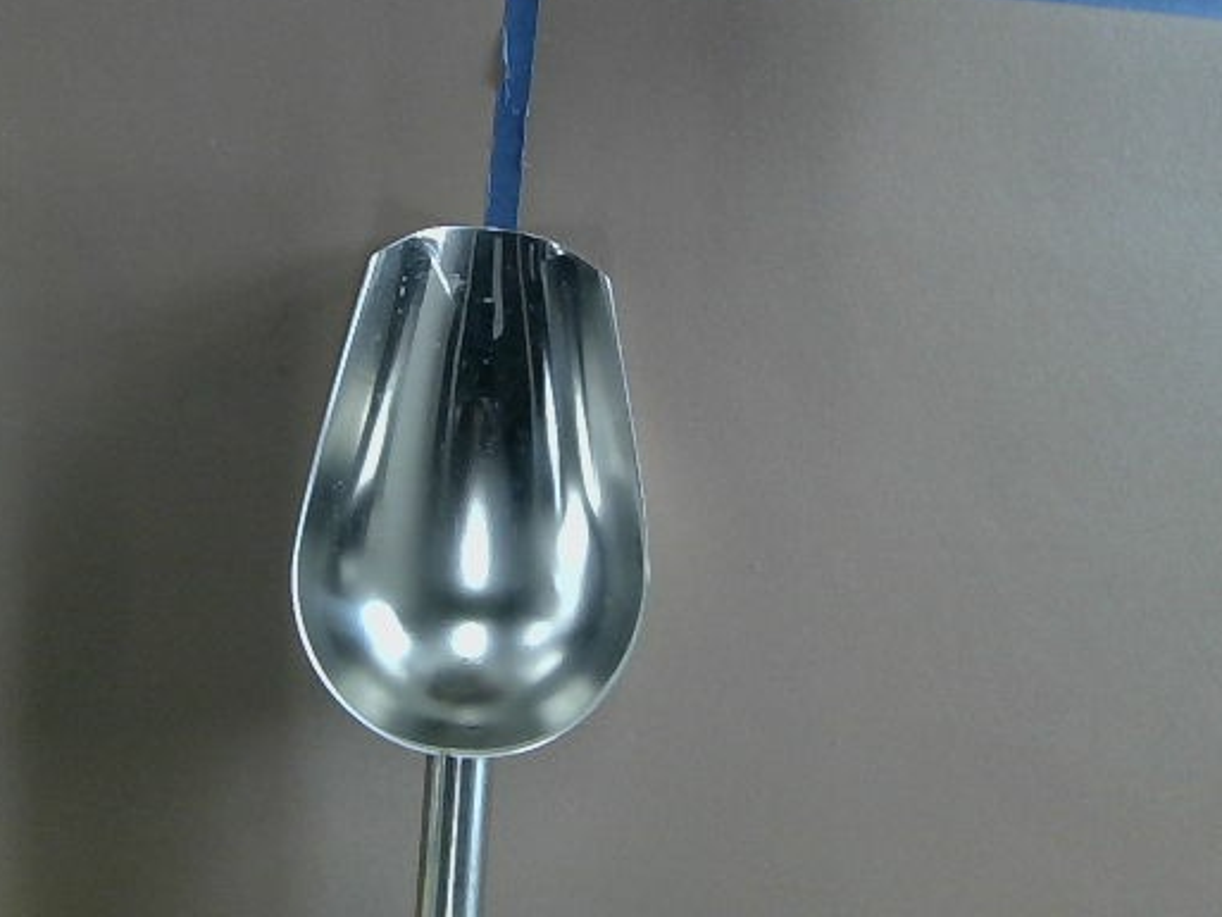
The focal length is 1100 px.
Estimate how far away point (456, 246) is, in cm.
32.9
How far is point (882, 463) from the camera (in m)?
0.343
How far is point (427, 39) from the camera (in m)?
0.336
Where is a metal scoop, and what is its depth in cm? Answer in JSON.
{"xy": [470, 570], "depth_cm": 31.4}
